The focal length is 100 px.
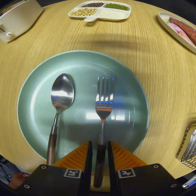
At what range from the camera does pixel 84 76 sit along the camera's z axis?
16.1 centimetres

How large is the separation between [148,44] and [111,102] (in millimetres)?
163

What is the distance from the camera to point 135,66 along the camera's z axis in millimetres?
168

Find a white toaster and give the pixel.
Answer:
(14, 20)

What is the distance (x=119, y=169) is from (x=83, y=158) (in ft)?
0.146

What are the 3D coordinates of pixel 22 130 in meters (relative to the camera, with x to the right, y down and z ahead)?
(-0.139, 0.066, 0.142)

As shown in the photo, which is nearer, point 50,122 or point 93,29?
point 50,122

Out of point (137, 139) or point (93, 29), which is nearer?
point (137, 139)

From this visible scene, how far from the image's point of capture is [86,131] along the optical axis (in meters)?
0.159

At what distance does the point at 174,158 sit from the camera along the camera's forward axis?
142 mm

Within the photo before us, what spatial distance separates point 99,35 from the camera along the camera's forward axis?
0.180 meters

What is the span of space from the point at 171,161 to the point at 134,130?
15.6 cm

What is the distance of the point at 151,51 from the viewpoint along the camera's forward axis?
16.7cm

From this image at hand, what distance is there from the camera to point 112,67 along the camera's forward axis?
0.145m

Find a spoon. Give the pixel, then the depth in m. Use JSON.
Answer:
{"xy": [61, 94], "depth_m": 0.157}

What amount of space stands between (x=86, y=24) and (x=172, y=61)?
21.8 centimetres

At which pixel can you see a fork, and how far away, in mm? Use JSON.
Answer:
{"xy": [104, 100], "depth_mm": 154}

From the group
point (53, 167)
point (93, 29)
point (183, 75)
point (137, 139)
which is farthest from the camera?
point (93, 29)

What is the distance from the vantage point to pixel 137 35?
17.4 cm

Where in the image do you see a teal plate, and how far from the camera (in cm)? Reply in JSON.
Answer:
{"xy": [35, 116], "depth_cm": 16.4}

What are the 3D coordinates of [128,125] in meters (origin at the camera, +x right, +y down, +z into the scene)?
(0.047, 0.048, 0.148)
